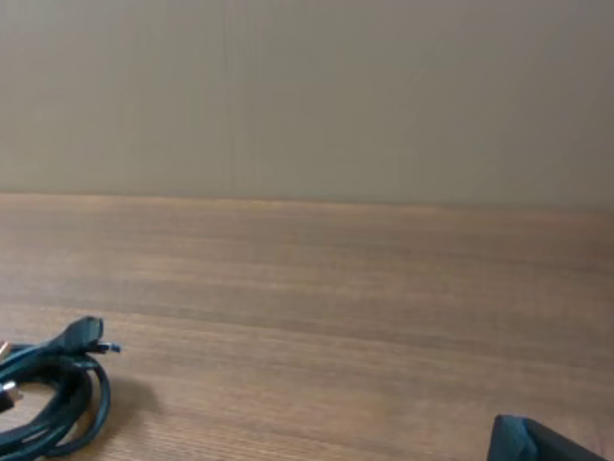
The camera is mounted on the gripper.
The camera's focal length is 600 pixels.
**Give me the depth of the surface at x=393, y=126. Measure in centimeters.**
Roughly 60.5 cm.

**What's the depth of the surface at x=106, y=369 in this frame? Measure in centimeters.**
That's 40.0 cm.

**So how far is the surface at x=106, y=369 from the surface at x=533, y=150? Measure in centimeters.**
Around 43.2 cm, point to point.

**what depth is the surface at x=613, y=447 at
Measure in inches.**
About 13.5 in.

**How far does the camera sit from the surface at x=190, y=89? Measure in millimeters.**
621 mm or so.

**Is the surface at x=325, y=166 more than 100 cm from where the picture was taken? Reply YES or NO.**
NO.

